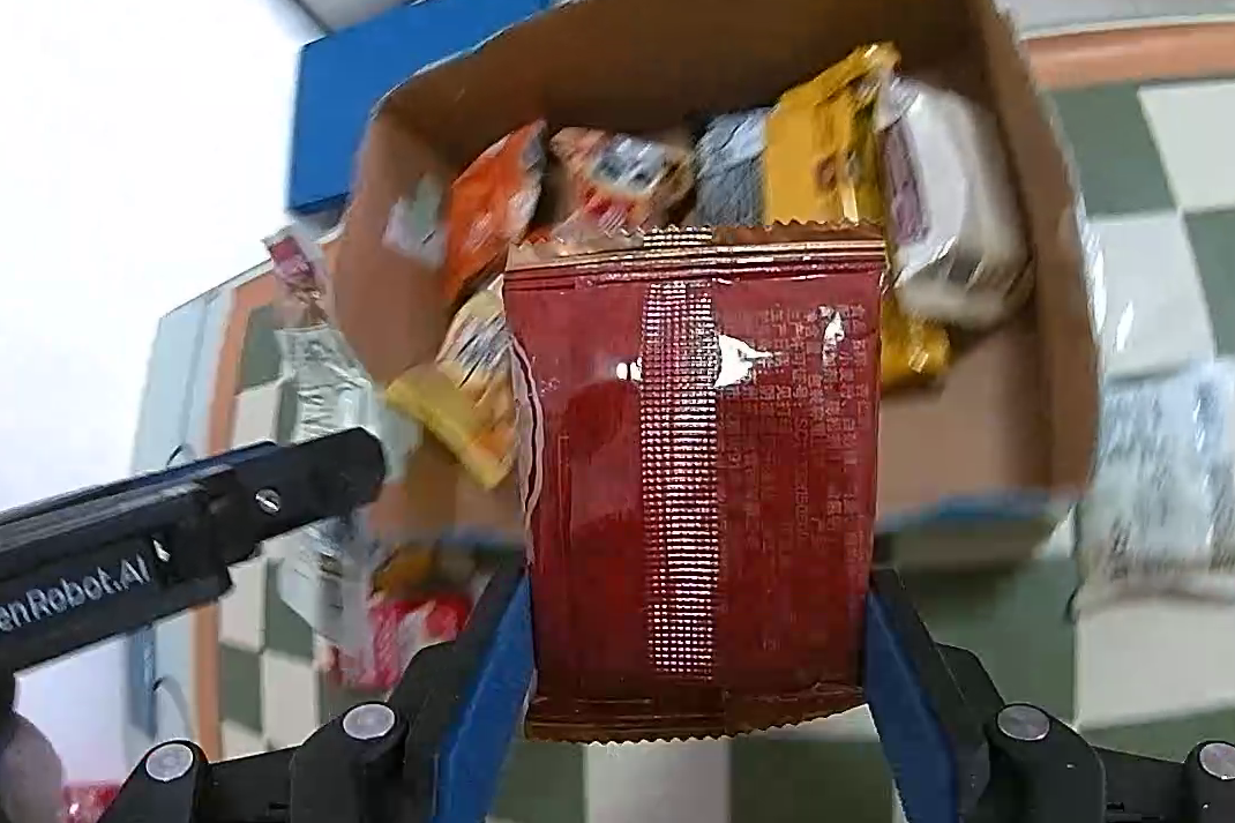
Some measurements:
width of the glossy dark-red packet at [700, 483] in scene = 5 cm
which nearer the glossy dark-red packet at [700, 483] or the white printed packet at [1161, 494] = The glossy dark-red packet
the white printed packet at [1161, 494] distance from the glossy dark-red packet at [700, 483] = 22 cm
